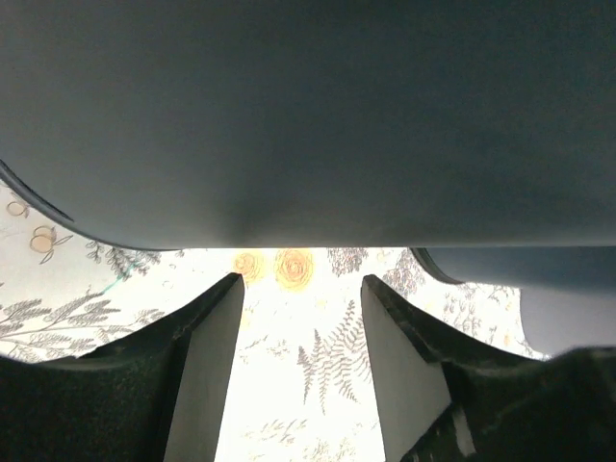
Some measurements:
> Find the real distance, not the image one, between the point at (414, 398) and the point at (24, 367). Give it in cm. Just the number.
7.0
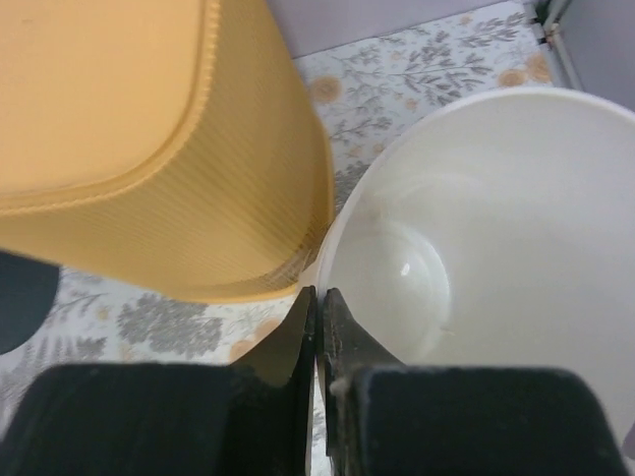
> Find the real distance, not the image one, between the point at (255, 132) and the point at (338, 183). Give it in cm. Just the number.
24.3
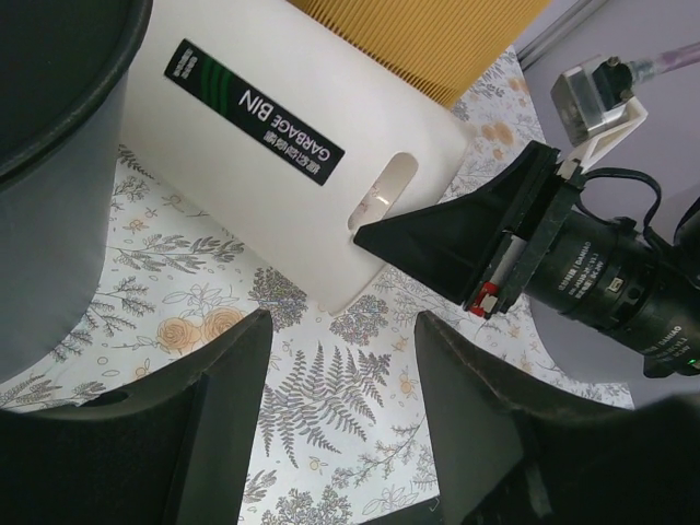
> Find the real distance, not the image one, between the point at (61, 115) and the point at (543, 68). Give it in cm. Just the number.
91.7
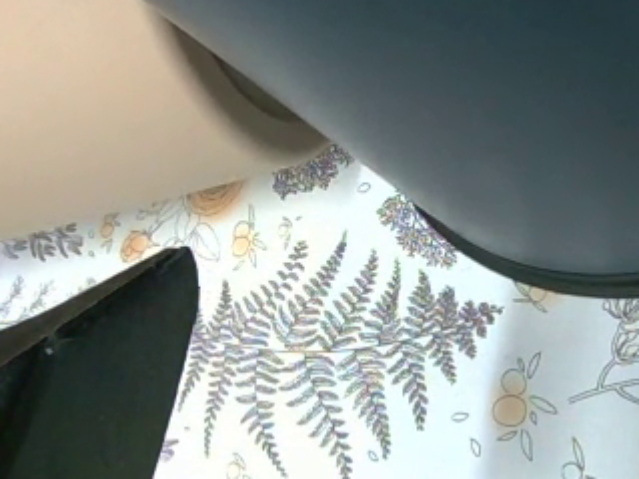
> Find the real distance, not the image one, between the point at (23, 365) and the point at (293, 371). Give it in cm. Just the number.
24.8
